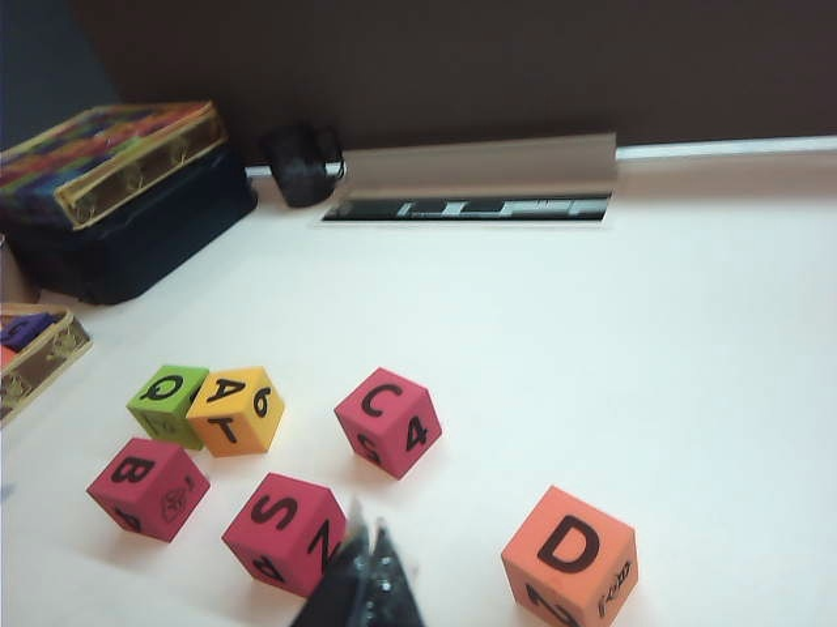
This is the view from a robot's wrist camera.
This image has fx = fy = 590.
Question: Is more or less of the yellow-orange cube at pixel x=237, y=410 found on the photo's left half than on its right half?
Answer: more

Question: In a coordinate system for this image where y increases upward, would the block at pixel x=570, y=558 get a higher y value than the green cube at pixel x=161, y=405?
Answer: no

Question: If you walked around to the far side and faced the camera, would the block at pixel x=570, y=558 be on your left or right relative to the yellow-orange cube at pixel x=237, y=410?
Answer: left

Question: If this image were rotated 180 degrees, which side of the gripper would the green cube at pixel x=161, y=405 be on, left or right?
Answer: right

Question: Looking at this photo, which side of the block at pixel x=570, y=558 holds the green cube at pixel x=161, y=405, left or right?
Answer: left

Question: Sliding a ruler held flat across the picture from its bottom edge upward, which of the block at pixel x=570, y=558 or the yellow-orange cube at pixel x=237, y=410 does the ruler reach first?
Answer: the block

